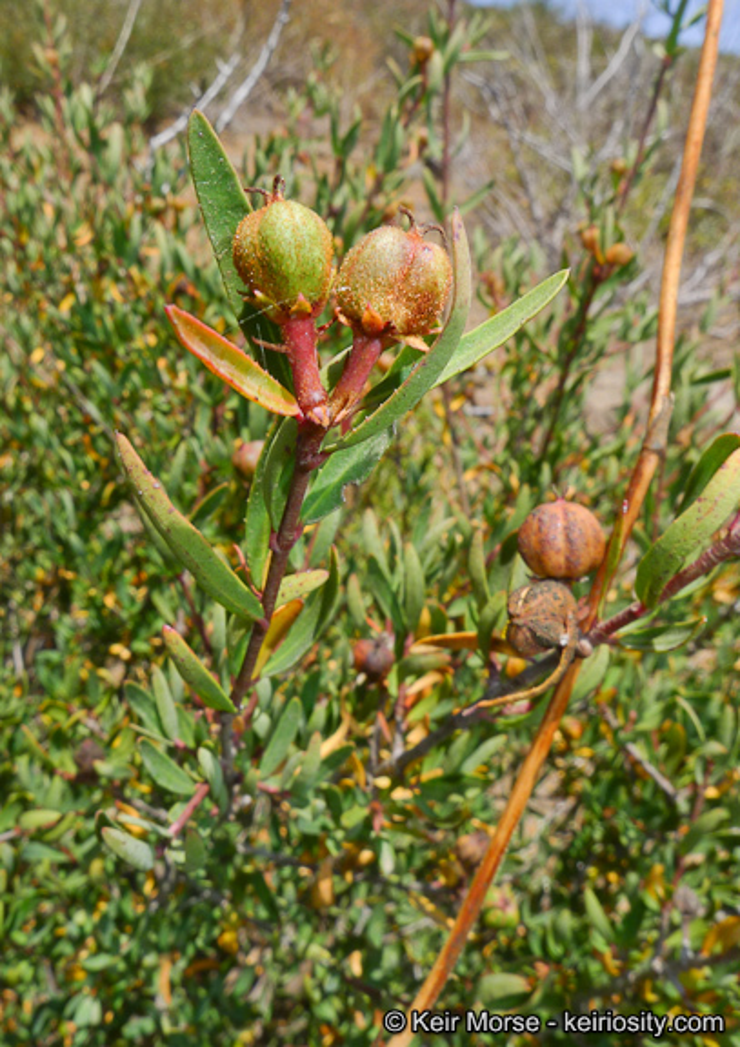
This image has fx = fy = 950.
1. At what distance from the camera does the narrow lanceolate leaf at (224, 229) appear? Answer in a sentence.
The depth of the narrow lanceolate leaf at (224, 229) is 0.082 meters.
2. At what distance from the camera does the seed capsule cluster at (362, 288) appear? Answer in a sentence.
The depth of the seed capsule cluster at (362, 288) is 0.076 meters.
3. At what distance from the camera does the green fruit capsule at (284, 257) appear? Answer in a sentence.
The depth of the green fruit capsule at (284, 257) is 0.073 meters.
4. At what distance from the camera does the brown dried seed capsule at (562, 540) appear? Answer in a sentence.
The depth of the brown dried seed capsule at (562, 540) is 0.106 meters.
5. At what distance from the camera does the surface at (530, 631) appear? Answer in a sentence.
The depth of the surface at (530, 631) is 0.101 meters.
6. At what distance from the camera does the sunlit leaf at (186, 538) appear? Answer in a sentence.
The depth of the sunlit leaf at (186, 538) is 0.086 meters.
